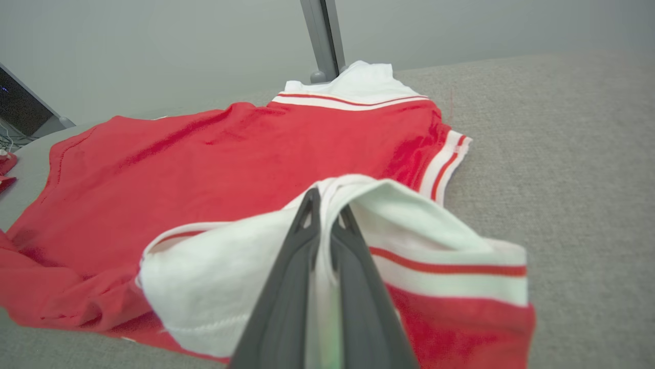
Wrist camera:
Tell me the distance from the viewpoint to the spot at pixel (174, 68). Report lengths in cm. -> 61.9 centimeters.
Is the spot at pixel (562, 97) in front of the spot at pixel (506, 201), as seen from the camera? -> Nope.
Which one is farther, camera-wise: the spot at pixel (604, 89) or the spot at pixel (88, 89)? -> The spot at pixel (88, 89).
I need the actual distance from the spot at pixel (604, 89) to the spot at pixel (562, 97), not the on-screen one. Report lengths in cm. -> 3.9 centimeters.
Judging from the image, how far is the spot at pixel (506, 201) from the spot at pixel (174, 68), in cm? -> 74.3 centimeters.
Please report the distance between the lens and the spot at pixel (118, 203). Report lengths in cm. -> 22.2 centimeters.
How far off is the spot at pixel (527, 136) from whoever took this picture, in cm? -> 17.9 centimeters.
